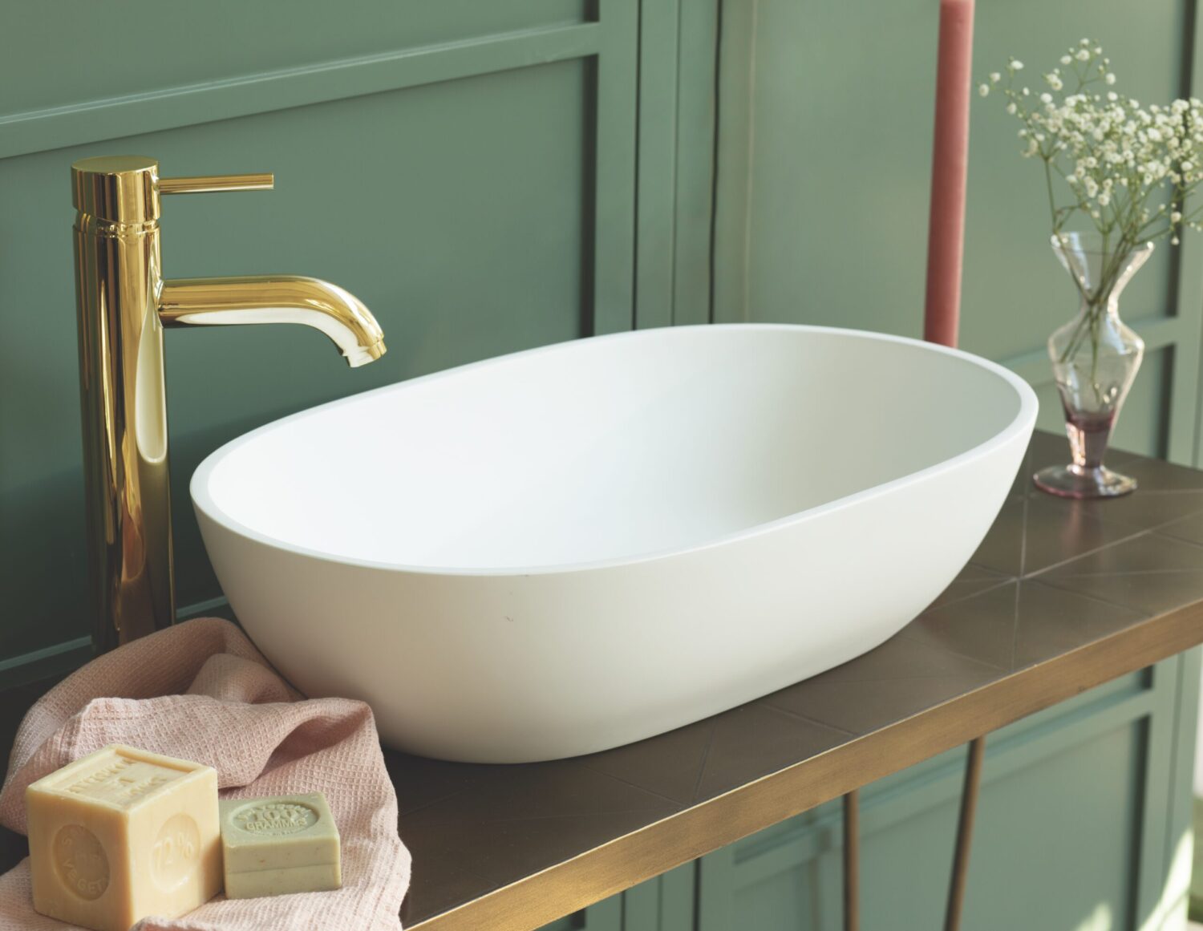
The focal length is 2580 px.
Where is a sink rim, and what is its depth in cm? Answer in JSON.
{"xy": [634, 558], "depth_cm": 133.2}
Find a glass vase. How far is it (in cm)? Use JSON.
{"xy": [1092, 363], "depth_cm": 183.6}
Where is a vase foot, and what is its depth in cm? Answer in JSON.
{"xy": [1083, 483], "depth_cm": 182.6}
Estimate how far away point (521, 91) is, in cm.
172.5
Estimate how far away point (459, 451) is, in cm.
161.3
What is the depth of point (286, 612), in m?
1.353
